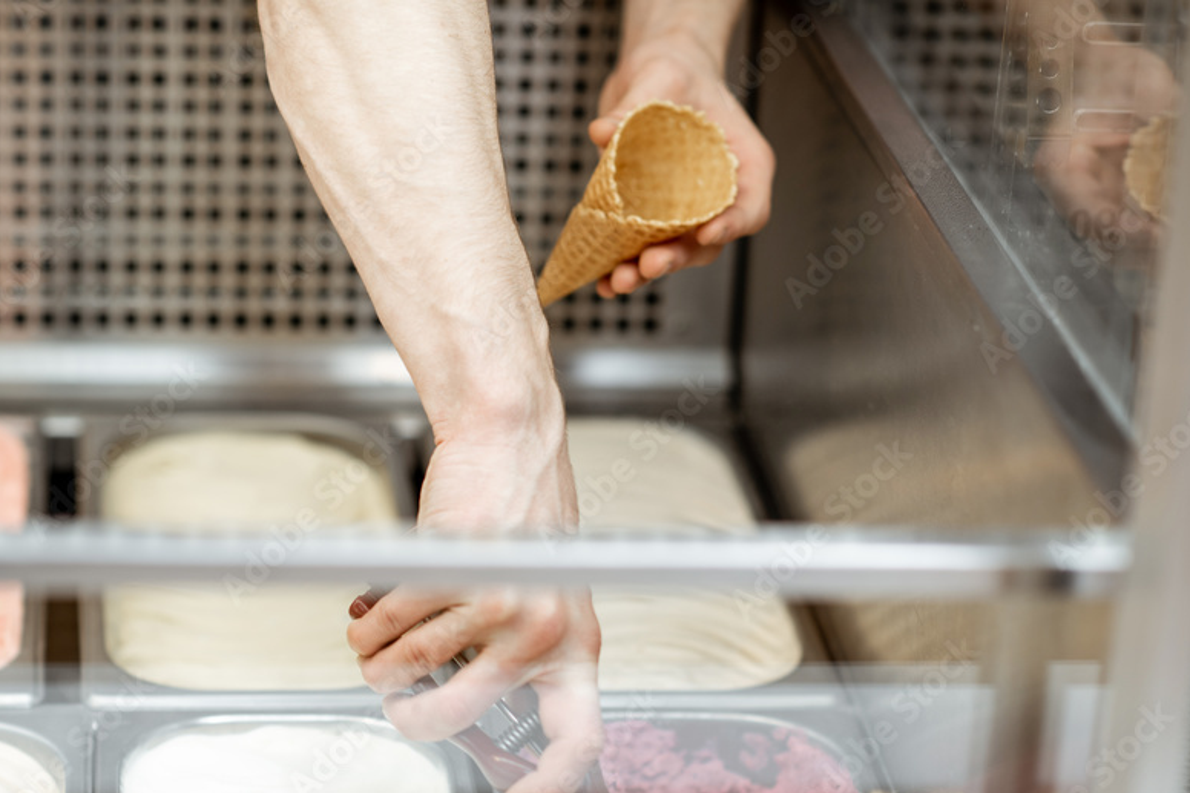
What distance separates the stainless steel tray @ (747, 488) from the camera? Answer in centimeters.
144.9 centimeters

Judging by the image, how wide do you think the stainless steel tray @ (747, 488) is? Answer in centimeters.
15.9 centimeters

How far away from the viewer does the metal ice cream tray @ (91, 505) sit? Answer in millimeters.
1400 millimeters

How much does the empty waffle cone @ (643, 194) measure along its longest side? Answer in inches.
5.0 inches

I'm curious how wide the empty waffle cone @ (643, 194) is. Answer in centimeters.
5.9 centimeters

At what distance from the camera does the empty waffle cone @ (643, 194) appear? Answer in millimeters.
1264 millimeters

